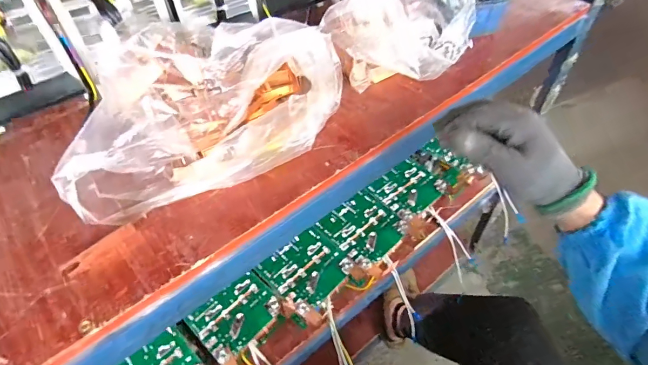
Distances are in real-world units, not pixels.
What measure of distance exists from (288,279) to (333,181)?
269mm

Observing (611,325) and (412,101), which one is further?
(412,101)

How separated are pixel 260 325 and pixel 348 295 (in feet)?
0.728

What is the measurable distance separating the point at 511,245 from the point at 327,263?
91.0 cm

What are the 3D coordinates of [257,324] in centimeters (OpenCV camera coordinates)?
(-10.3, 21.8, 58.9)

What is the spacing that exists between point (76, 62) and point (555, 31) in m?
0.667

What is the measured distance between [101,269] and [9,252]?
10.6 centimetres

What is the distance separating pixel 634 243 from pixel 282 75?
0.435m

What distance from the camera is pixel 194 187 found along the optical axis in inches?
16.09

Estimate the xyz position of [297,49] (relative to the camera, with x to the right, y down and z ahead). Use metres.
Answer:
(-0.033, -0.163, 0.470)

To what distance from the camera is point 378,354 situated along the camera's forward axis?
1150 millimetres

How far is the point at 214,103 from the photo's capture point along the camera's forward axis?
1.398 feet

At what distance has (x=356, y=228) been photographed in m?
0.687

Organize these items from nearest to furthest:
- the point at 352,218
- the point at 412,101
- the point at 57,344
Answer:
1. the point at 57,344
2. the point at 412,101
3. the point at 352,218

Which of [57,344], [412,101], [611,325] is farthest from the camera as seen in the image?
[412,101]

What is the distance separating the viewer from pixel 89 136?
46.3 cm

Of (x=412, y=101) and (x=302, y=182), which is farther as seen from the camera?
(x=412, y=101)

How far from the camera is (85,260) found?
37.1 cm

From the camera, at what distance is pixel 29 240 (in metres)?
0.391

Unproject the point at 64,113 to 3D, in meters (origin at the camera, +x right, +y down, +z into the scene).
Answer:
(-0.348, -0.092, 0.513)

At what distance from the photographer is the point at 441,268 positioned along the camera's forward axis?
1.265 m

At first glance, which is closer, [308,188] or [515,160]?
[515,160]

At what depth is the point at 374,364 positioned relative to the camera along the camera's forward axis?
1142 mm
